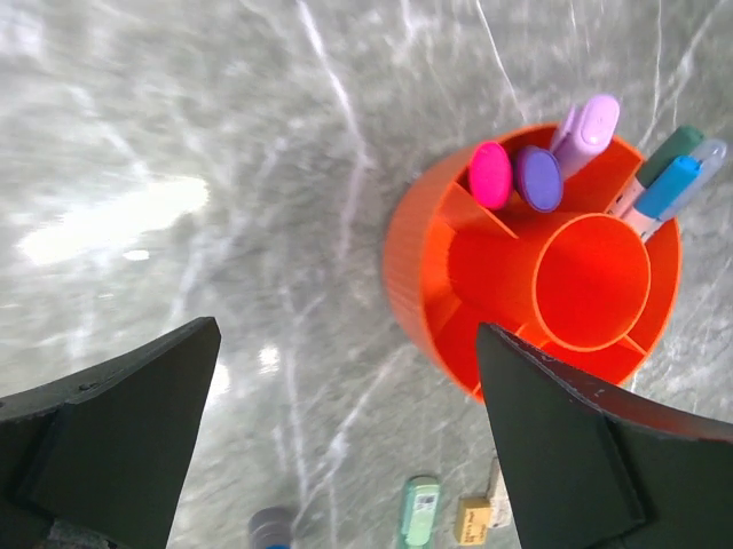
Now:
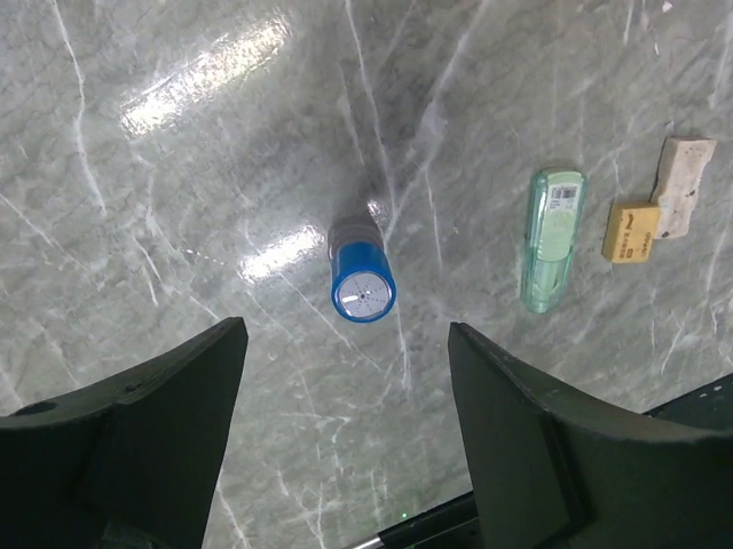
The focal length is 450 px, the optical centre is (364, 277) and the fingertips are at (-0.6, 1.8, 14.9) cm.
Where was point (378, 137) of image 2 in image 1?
[299, 454]
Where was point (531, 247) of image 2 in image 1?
[403, 533]
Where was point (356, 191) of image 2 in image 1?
[277, 489]
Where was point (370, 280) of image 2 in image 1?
out of view
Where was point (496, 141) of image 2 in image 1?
[382, 458]
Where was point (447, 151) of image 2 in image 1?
[347, 463]
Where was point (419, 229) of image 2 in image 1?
[321, 517]
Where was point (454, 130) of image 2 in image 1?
[353, 450]
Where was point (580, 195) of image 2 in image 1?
[437, 498]
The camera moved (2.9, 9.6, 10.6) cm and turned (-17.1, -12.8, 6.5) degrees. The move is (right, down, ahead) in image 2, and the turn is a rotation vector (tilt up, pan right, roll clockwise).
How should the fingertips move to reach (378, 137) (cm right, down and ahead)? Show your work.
Same point in image 1: (299, 454)
Lens distortion: small
Without the rotation = (299, 454) rotated by (17.1, 12.8, -6.5) degrees = (413, 311)
Disparity in y = 311 - 137 = 174 px
Pixels from centre = 311 - 277 = 34 px
Depth = (focal length · move down - pixels from centre · move ahead) / disparity = (450 · 9.6 - 34 · 10.6) / 174 = (4320 - 360.4) / 174 = 3959.6 / 174 = 22.8 cm
Right of the camera = (x - centre x) · depth / focal length = (378 - 364) · 22.8 / 450 = 0.7 cm
Down from the camera = (y - centre y) · depth / focal length = (137 - 277) · 22.8 / 450 = -7.1 cm
Offset = (right, down, depth) - fingertips = (0.7, -7.1, 22.8) - (-0.6, 1.8, 14.9) = (1.3, -8.9, 7.9) cm
Is that point where the fingertips would close? no
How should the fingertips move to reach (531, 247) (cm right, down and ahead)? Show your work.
Same point in image 1: (403, 533)
Lens distortion: small
Without the rotation = (403, 533) rotated by (17.1, 12.8, -6.5) degrees = (518, 374)
Disparity in y = 374 - 247 = 127 px
Pixels from centre = 374 - 277 = 97 px
Depth = (focal length · move down - pixels from centre · move ahead) / disparity = (450 · 9.6 - 97 · 10.6) / 127 = (4320 - 1028.2) / 127 = 3291.8 / 127 = 25.9 cm
Right of the camera = (x - centre x) · depth / focal length = (531 - 364) · 25.9 / 450 = 9.6 cm
Down from the camera = (y - centre y) · depth / focal length = (247 - 277) · 25.9 / 450 = -1.7 cm
Offset = (right, down, depth) - fingertips = (9.6, -1.7, 25.9) - (-0.6, 1.8, 14.9) = (10.2, -3.5, 11.0) cm
Is that point where the fingertips would close? no
